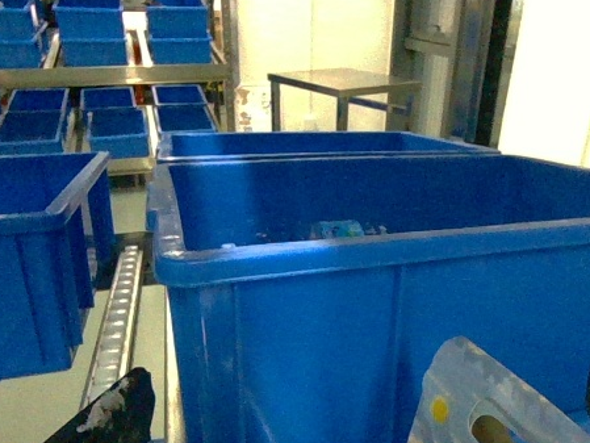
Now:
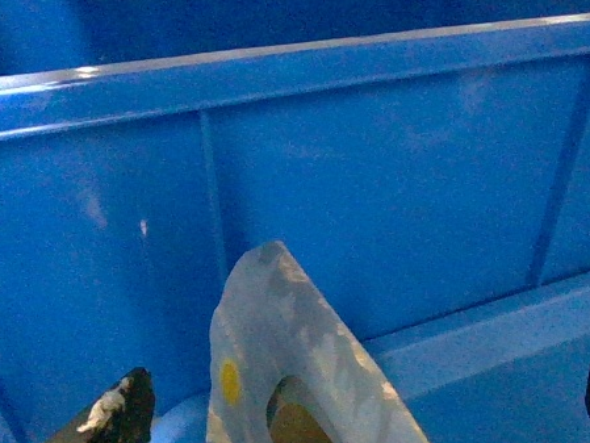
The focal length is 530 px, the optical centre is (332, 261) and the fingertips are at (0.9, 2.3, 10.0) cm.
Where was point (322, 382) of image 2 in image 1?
[505, 399]
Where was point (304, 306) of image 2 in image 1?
[489, 366]
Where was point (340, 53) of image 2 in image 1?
[485, 235]
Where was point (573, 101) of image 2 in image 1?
out of view
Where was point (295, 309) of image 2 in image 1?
[483, 367]
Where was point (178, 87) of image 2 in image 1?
[392, 251]
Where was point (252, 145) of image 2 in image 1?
[424, 286]
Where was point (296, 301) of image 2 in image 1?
[483, 363]
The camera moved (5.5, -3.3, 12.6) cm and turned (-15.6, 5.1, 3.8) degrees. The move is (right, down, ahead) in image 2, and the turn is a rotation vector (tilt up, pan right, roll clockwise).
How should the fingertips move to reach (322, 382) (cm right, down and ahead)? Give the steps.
In image 1: (505, 399)
Lens distortion: small
Corrected for the turn = (505, 399) rotated by (15.6, -5.1, -3.8) degrees = (453, 241)
Parallax in y = 241 - 382 = -141 px
Pixels from centre = 241 - 261 = -20 px
Depth = (focal length * move down - pixels from centre * move ahead) / parallax = (530 * (-3.3) - (-20) * 12.6) / (-141) = (-1749 - (-252)) / (-141) = -1497 / (-141) = 10.6 cm
Right of the camera = (x - centre x) * depth / focal length = (322 - 332) * 10.6 / 530 = -0.2 cm
Down from the camera = (y - centre y) * depth / focal length = (382 - 261) * 10.6 / 530 = 2.4 cm
From the fingertips = (right, down, depth) - fingertips = (-0.2, 2.4, 10.6) - (0.9, 2.3, 10.0) = (-1.1, 0.1, 0.6) cm
If I closed now, would that point be between the fingertips? yes
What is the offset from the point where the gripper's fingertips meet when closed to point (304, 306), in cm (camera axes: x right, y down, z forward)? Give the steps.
In image 1: (489, 366)
Lens distortion: small
Corrected for the turn = (489, 366) rotated by (15.6, -5.1, -3.8) degrees = (439, 211)
Parallax in x = 439 - 304 = 135 px
Pixels from centre = 439 - 332 = 107 px
Depth = (focal length * move right - pixels from centre * move ahead) / parallax = (530 * 5.5 - 107 * 12.6) / 135 = (2915 - 1348.2) / 135 = 1566.8 / 135 = 11.6 cm
Right of the camera = (x - centre x) * depth / focal length = (304 - 332) * 11.6 / 530 = -0.6 cm
Down from the camera = (y - centre y) * depth / focal length = (306 - 261) * 11.6 / 530 = 1.0 cm
From the fingertips = (right, down, depth) - fingertips = (-0.6, 1.0, 11.6) - (0.9, 2.3, 10.0) = (-1.5, -1.3, 1.6) cm
If I closed now, would that point be between the fingertips? no
